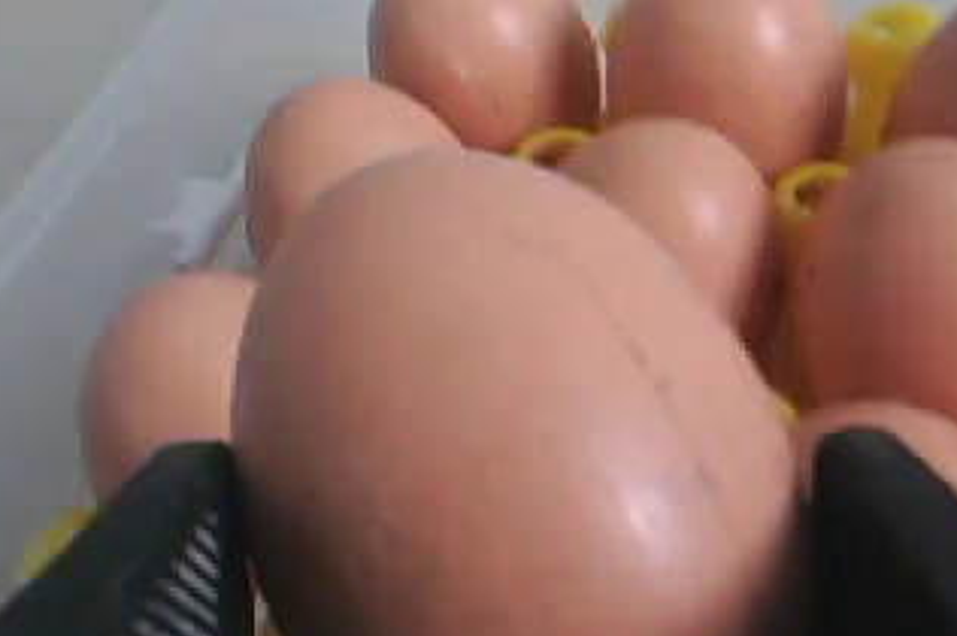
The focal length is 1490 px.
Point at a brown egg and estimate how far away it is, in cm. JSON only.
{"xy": [513, 446], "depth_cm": 9.8}
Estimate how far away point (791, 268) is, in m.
0.225
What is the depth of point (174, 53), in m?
0.279
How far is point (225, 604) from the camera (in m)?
0.109
